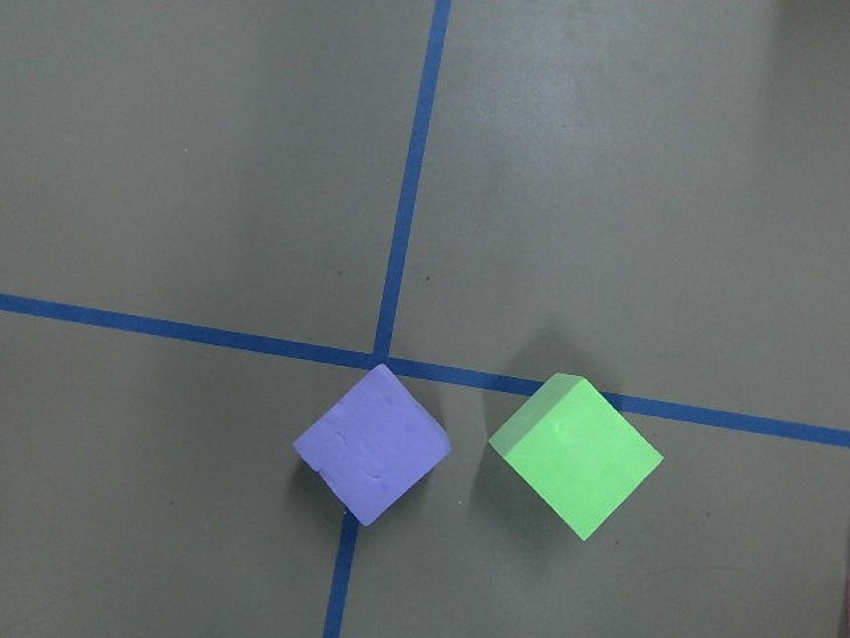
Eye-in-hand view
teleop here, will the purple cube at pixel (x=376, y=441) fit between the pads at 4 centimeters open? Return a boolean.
false

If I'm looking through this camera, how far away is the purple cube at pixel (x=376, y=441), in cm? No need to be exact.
32 centimeters or so.

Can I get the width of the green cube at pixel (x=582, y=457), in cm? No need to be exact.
Looks like 8 centimeters.

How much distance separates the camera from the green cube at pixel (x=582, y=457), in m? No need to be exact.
Looks like 0.32 meters.

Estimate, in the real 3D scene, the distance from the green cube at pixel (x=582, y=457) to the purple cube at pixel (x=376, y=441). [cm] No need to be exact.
Close to 11 centimeters.

